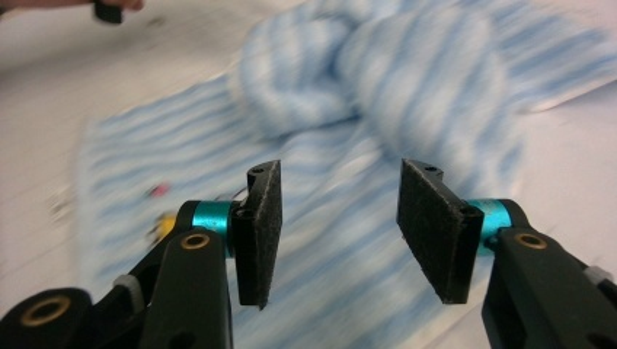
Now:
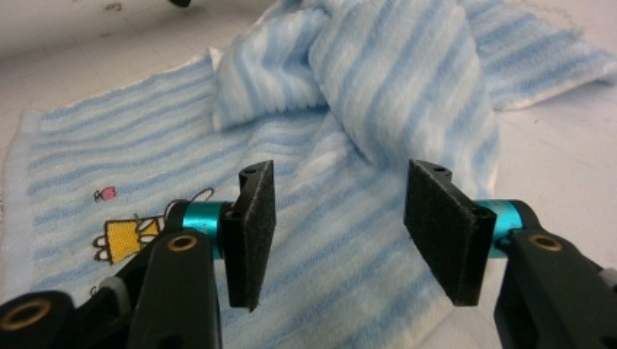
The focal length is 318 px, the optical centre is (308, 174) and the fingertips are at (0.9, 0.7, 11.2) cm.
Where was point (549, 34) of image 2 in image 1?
[572, 35]
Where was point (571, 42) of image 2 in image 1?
[594, 43]
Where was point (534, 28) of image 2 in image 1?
[558, 29]
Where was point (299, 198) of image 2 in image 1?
[330, 198]
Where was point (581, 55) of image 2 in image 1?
[605, 55]
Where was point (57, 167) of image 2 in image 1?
[115, 167]
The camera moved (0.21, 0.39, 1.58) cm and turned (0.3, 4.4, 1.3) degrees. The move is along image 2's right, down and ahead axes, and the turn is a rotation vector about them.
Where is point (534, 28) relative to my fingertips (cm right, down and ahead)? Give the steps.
Match in image 1: (558, 29)
Lens distortion: small, but the parallax is too slight for a reliable depth
Depth ≈ 21.6 cm
Right of the camera ≈ 15.6 cm
Down from the camera ≈ -10.0 cm
From the fingertips = (right, down, depth) - fingertips = (15.6, -10.0, 21.6) - (0.9, 0.7, 11.2) = (14.7, -10.7, 10.4) cm
Between the fingers? no
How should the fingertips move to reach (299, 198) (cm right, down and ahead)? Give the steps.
Match in image 1: (330, 198)
Lens distortion: small
Corrected for the turn = (330, 198) rotated by (-0.3, -4.4, -1.3) degrees = (306, 199)
Parallax in x = 306 - 299 = 7 px, too small to triangulate
Depth ≈ 15.9 cm
Right of the camera = (x - centre x) · depth / focal length = (299 - 308) · 15.9 / 318 = -0.4 cm
Down from the camera = (y - centre y) · depth / focal length = (198 - 174) · 15.9 / 318 = 1.2 cm
From the fingertips = (right, down, depth) - fingertips = (-0.4, 1.2, 15.9) - (0.9, 0.7, 11.2) = (-1.3, 0.5, 4.7) cm
Between the fingers? no
